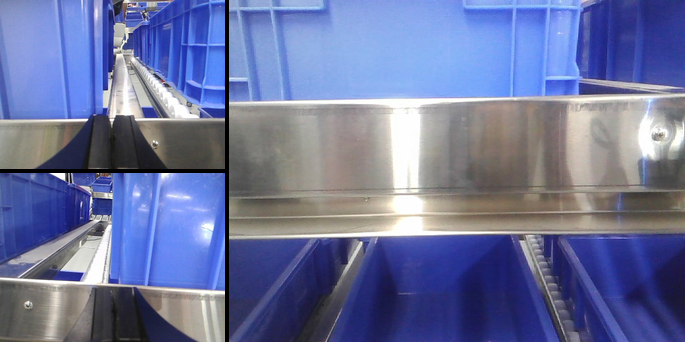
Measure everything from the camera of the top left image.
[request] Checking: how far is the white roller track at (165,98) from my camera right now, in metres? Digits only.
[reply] 0.311
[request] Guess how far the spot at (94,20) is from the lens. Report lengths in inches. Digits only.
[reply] 7.7
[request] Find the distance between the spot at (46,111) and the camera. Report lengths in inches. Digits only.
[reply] 8.2
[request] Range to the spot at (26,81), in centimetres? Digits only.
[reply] 19.7
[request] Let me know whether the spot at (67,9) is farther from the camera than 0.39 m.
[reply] No
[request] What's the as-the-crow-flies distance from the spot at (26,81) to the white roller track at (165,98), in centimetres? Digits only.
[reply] 22.7
